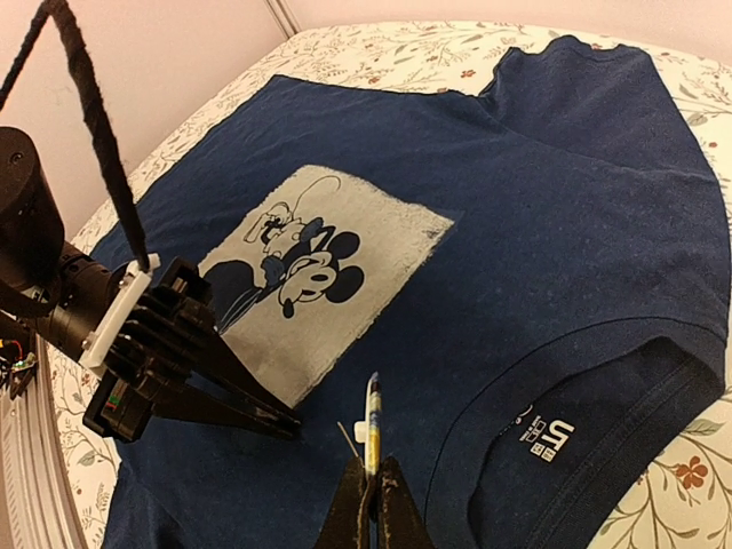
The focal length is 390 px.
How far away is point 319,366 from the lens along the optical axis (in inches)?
8.92

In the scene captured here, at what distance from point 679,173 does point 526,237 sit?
0.124 m

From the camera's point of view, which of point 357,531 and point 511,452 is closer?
point 357,531

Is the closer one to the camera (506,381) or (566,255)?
(506,381)

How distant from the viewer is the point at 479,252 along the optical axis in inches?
9.01

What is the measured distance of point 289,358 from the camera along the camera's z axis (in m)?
0.238

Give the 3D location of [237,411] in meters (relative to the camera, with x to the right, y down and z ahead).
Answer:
(-0.066, 0.070, 0.181)

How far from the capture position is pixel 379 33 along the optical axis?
52.0 cm

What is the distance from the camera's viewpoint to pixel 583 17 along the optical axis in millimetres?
340

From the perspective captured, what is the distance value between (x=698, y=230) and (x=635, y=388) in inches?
4.28

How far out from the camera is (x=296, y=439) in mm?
203

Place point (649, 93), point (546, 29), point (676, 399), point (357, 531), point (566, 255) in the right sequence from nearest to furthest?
point (357, 531) < point (676, 399) < point (566, 255) < point (649, 93) < point (546, 29)

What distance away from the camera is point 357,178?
31.6 centimetres

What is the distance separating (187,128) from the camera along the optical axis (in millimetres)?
603

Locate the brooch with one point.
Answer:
(370, 418)

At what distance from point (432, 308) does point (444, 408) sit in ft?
0.196

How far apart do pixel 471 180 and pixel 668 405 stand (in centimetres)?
19.3

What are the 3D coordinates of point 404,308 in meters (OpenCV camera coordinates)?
(0.021, 0.021, 0.228)
